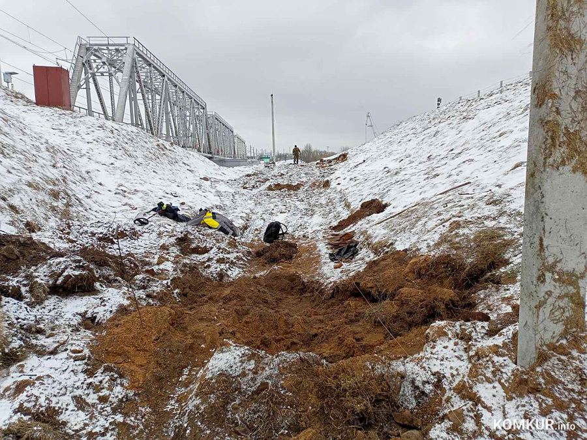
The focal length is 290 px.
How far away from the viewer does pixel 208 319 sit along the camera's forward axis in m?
4.00

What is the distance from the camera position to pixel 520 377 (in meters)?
2.03

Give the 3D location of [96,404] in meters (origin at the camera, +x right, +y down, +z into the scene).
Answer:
(-1.79, 1.68, 2.60)

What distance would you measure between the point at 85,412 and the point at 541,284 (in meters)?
3.84

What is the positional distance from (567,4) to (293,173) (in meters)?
18.4

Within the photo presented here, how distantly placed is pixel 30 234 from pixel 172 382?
429 cm

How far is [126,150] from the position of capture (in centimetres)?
1414

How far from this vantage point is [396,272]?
15.1 feet

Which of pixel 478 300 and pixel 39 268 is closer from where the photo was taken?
pixel 478 300

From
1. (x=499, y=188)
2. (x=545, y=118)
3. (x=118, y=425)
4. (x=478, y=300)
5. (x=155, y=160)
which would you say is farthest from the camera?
(x=155, y=160)

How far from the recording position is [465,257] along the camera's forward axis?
4086 mm

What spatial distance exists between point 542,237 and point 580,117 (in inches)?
32.4

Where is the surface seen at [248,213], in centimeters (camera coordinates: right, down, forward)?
(-185, -27, 1180)

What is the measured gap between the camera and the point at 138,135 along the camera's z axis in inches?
697

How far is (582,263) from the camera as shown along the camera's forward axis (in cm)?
203

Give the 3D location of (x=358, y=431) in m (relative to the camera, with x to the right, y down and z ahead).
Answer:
(0.50, 1.62, 2.18)

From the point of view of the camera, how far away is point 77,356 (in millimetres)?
2945

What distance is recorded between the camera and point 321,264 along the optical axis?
646cm

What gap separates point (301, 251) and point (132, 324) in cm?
469

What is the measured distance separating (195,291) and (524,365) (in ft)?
15.3

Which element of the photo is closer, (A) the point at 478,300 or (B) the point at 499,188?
(A) the point at 478,300

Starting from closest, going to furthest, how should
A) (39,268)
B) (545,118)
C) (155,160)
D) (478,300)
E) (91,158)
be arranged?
(545,118) < (478,300) < (39,268) < (91,158) < (155,160)

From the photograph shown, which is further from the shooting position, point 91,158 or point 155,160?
point 155,160
